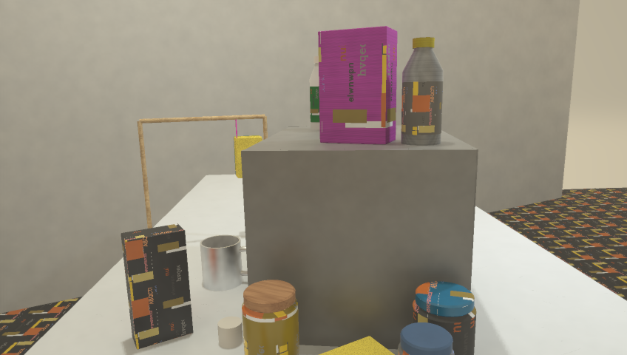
How far would I have to move to get from the jar at (448,312) to the box at (358,85) in a straight line in millimetres?
329 millimetres
what depth is the jar at (448,312) at
(Unit: millimetres)
527 millimetres
distance camera the box at (358,85)
(Unit: millimetres)
633 millimetres
